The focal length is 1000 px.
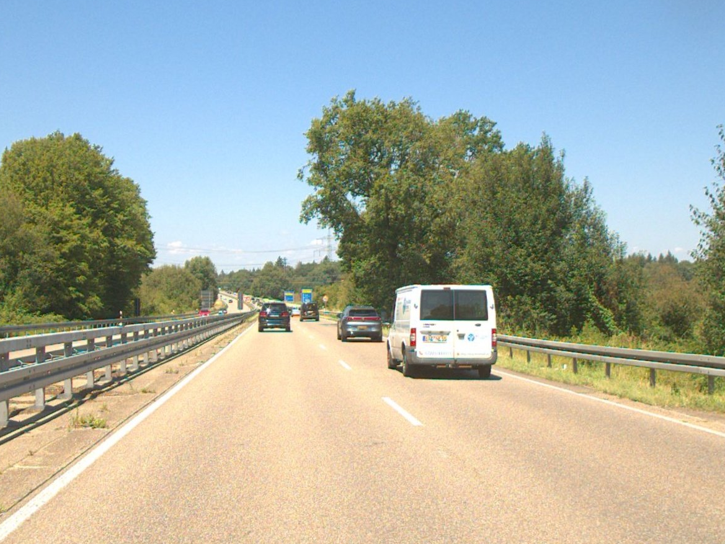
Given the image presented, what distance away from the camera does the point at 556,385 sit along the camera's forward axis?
2121 cm

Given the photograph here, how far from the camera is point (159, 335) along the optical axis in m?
28.3

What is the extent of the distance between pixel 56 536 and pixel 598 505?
420 cm

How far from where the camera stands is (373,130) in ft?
240

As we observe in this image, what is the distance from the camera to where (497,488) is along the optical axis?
870 cm

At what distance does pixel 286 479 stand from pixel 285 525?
1.89 metres

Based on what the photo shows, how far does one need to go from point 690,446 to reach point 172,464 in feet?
19.4

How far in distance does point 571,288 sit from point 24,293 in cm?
4435

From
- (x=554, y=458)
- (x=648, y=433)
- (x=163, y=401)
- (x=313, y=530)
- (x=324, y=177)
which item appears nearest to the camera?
(x=313, y=530)

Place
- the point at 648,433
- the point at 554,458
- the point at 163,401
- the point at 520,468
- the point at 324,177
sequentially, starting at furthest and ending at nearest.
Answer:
the point at 324,177, the point at 163,401, the point at 648,433, the point at 554,458, the point at 520,468

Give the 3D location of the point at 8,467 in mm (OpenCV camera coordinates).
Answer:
(-3407, 1794, 9442)

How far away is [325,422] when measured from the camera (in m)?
13.6

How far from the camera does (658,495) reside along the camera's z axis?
849 centimetres

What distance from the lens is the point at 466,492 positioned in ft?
27.9

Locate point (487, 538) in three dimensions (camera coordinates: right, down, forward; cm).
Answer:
(84, 171, 678)

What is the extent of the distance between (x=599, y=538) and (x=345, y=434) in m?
5.77

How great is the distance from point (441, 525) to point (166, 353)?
2394 centimetres

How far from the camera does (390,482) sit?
884 cm

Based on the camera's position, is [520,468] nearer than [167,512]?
No

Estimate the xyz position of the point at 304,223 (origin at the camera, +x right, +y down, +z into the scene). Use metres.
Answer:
(-4.64, -3.67, 79.20)

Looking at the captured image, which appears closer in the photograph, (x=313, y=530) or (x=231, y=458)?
(x=313, y=530)

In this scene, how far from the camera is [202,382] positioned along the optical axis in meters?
21.0

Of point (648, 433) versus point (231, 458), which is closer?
point (231, 458)
